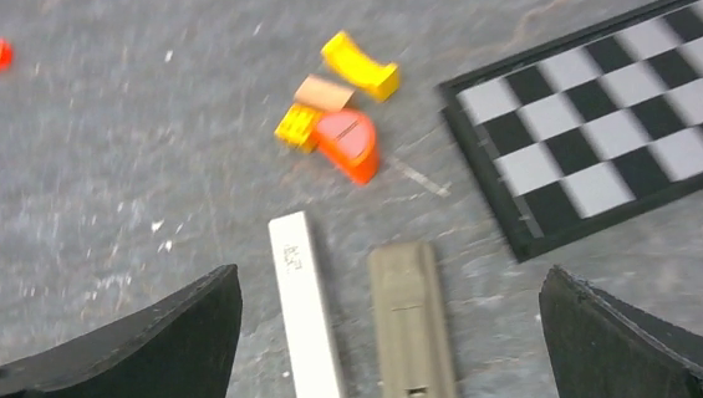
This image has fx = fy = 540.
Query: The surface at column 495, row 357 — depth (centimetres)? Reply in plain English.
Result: The depth of the surface at column 495, row 357 is 36.7 centimetres.
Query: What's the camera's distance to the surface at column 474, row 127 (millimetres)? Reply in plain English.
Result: From where the picture was taken, the surface at column 474, row 127 is about 418 millimetres away.
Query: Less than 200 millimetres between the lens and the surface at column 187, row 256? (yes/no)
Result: No.
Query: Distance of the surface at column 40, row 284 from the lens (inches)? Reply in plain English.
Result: From where the picture was taken, the surface at column 40, row 284 is about 19.1 inches away.
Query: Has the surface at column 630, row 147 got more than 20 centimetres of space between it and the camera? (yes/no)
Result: Yes.
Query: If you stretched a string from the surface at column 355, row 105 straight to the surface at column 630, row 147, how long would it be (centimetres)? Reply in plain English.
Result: The straight-line distance between the surface at column 355, row 105 and the surface at column 630, row 147 is 23.9 centimetres.
